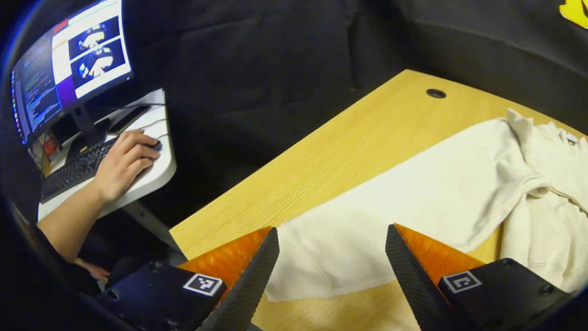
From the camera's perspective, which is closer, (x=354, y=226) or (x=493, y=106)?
(x=354, y=226)

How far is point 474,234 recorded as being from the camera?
7.29 inches

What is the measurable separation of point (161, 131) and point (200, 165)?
525 millimetres

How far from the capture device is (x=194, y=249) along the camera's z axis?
256 mm

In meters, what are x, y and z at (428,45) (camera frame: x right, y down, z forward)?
(0.384, -0.396, 0.466)

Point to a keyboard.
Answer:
(76, 168)

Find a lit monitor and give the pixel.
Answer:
[71, 62]

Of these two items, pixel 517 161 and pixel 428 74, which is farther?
pixel 428 74

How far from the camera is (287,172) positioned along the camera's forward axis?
341 millimetres

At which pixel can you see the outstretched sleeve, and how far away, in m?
(378,211), 0.253 m

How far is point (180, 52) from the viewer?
626 millimetres

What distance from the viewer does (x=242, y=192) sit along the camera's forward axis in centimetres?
32.6

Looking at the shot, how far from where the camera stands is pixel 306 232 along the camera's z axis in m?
0.250

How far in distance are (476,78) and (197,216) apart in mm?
752

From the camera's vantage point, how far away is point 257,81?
752mm

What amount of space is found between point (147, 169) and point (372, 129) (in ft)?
1.488

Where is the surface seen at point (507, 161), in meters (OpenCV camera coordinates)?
(0.319, 0.005, 0.218)

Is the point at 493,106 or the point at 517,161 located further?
the point at 493,106

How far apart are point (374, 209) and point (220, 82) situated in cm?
72.9

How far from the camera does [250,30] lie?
614mm

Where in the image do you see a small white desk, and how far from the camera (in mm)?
(161, 166), 371 mm
